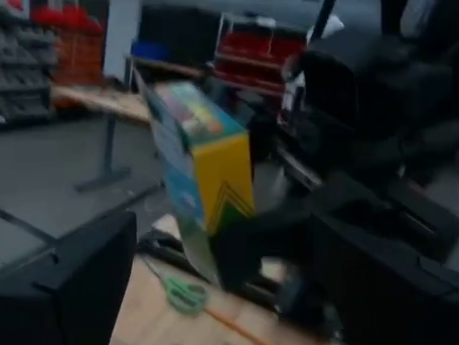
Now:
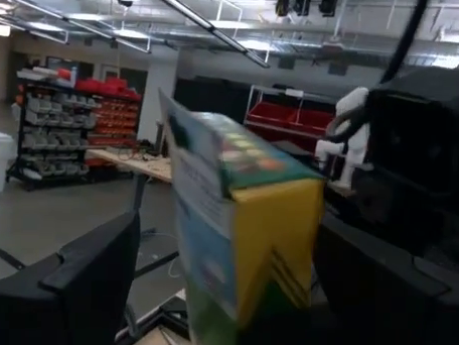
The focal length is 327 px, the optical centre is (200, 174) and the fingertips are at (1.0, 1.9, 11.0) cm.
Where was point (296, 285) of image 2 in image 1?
[244, 204]
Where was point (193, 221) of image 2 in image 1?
[171, 170]
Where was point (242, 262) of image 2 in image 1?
[205, 194]
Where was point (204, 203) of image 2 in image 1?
[175, 157]
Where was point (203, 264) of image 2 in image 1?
[181, 197]
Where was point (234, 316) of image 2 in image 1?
[204, 228]
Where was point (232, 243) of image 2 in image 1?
[196, 183]
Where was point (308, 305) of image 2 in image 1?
[254, 215]
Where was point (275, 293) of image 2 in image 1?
[230, 211]
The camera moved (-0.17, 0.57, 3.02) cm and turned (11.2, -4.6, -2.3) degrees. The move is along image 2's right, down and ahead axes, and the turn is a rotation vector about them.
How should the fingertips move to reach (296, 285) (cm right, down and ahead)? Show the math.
Match in image 1: (244, 204)
Lens distortion: small
Without the rotation = (244, 204) rotated by (-11.2, 4.6, 2.3) degrees = (271, 274)
Disparity in x = 271 − 296 = -25 px
Pixels from centre = 271 − 200 = 71 px
Depth = (focal length × move right − pixels from centre × move ahead) ÷ disparity = (327 × (-0.17) − 71 × 3.02) ÷ (-25) = (-55.59 − 214.42) ÷ (-25) = -270.01 ÷ (-25) = 10.8 cm
Right of the camera = (x − centre x) × depth ÷ focal length = (296 − 200) × 10.8 ÷ 327 = 3.2 cm
Down from the camera = (y − centre y) × depth ÷ focal length = (285 − 174) × 10.8 ÷ 327 = 3.7 cm
Offset = (right, down, depth) − fingertips = (3.2, 3.7, 10.8) − (1.0, 1.9, 11.0) = (2.2, 1.8, -0.2) cm
Between the fingers? maybe
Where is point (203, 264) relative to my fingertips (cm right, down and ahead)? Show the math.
Match in image 1: (181, 197)
Lens distortion: small
Without the rotation = (181, 197) rotated by (-11.2, 4.6, 2.3) degrees = (205, 263)
Disparity in x = 205 − 203 = 2 px, too small to triangulate
Estimated depth ≈ 10.7 cm
Right of the camera = (x − centre x) × depth ÷ focal length = (203 − 200) × 10.7 ÷ 327 = 0.1 cm
Down from the camera = (y − centre y) × depth ÷ focal length = (264 − 174) × 10.7 ÷ 327 = 2.9 cm
Offset = (right, down, depth) − fingertips = (0.1, 2.9, 10.7) − (1.0, 1.9, 11.0) = (-0.9, 1.0, -0.3) cm
Between the fingers? yes
